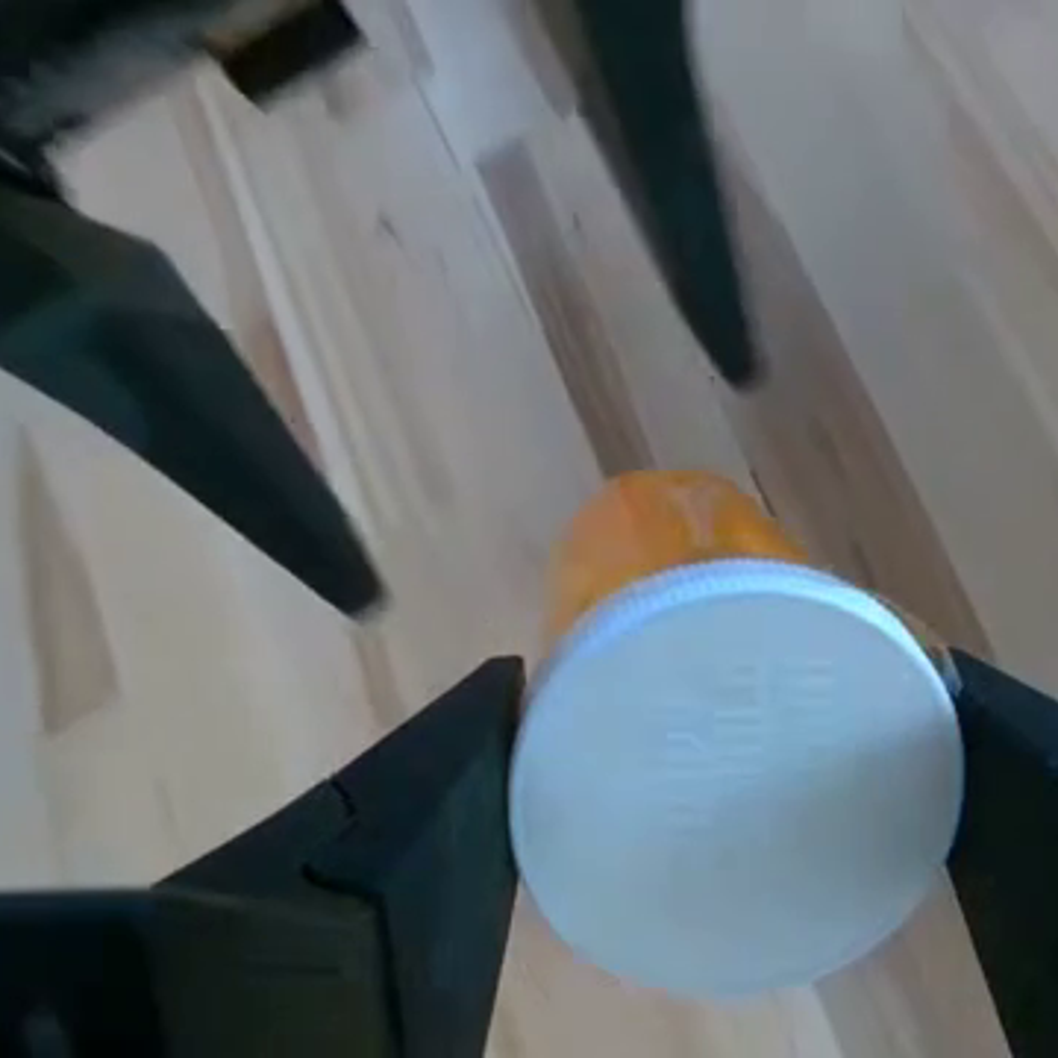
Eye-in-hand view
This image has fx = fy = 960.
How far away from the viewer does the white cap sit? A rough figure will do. 9 cm
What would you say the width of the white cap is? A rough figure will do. 4 cm
